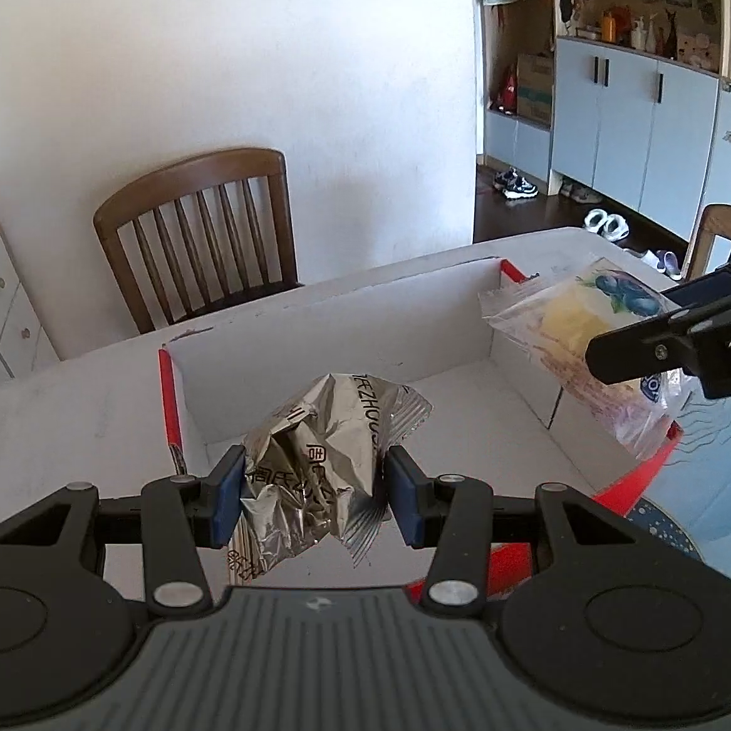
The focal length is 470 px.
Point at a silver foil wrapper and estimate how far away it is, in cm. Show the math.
Position in the image: (312, 479)
Edges: (246, 453), (386, 513)
Size in pixels = sqrt((386 - 246)**2 + (513 - 453)**2) = 152 px
Real size ~ 4.5 cm
Depth = focal length * real size / size in pixels = 470 * 4.5 / 152 = 13.9 cm
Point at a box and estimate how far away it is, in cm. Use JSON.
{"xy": [535, 72], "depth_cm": 211.2}
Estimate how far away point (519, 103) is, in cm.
234.5
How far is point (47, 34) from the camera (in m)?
0.699
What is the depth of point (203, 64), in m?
0.872
